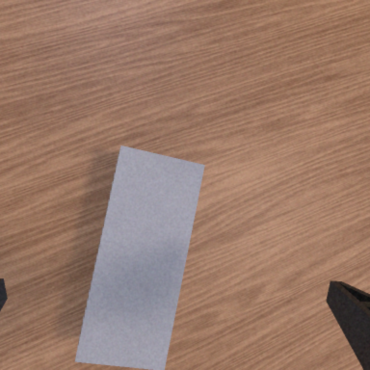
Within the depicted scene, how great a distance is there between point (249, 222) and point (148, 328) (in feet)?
0.280

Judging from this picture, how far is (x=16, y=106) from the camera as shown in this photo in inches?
6.31

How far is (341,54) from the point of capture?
210mm

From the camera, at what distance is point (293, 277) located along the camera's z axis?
0.199 metres

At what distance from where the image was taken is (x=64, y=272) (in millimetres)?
165

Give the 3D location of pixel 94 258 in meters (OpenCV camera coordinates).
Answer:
(-0.050, 0.040, 0.169)

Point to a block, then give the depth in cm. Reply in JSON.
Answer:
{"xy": [140, 261], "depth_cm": 14.7}

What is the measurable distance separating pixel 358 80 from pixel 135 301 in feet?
0.648

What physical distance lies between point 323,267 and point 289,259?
0.080ft

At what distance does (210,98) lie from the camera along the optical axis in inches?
7.37

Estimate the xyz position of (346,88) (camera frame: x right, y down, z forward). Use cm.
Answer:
(10.5, -6.3, 21.1)

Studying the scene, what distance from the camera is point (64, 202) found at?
165 millimetres

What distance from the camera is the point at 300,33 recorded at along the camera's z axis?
0.666 ft

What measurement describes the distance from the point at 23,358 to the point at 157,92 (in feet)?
0.530

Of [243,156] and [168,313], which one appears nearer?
[168,313]

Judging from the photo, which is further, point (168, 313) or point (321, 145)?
point (321, 145)

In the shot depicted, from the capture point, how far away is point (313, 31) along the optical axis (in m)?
0.206
